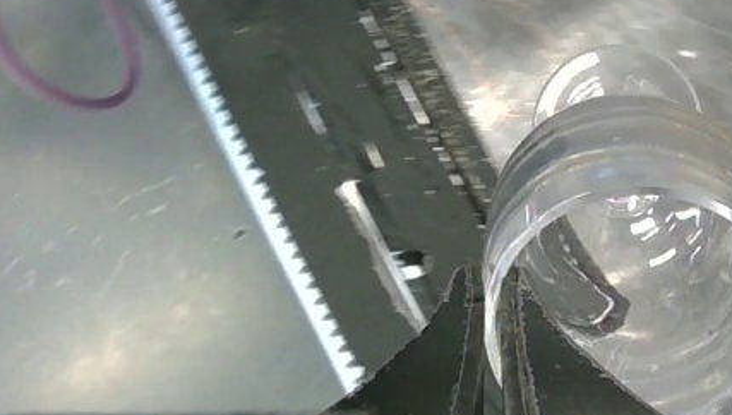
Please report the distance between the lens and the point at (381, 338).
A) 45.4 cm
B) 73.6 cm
A
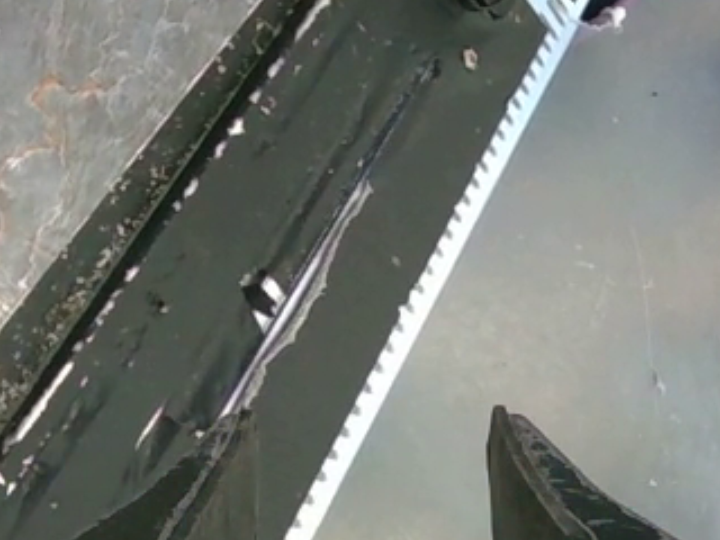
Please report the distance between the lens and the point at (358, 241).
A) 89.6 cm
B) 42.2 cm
B
